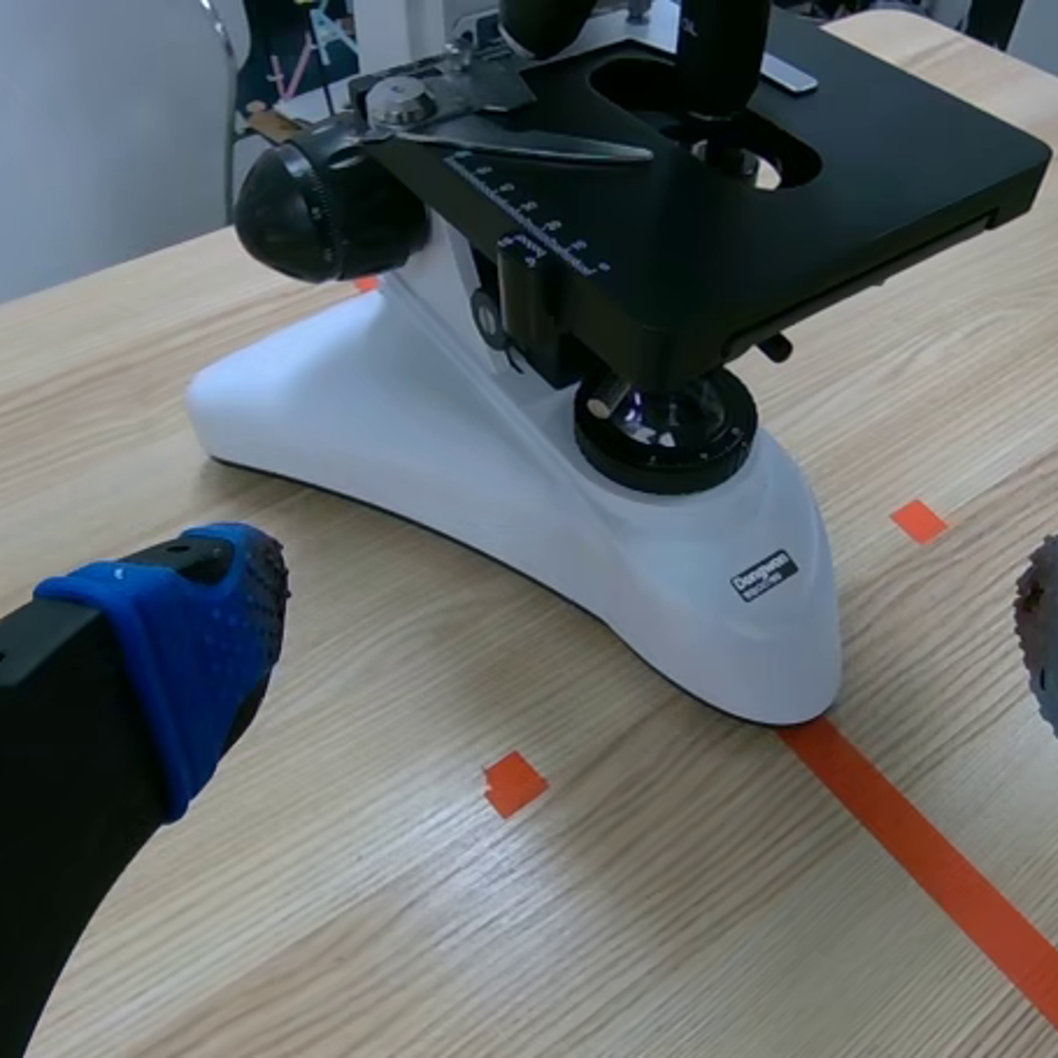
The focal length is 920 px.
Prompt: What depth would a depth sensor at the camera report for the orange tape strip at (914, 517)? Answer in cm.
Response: 40.6

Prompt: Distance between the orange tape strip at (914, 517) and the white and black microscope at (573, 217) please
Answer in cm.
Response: 24.7

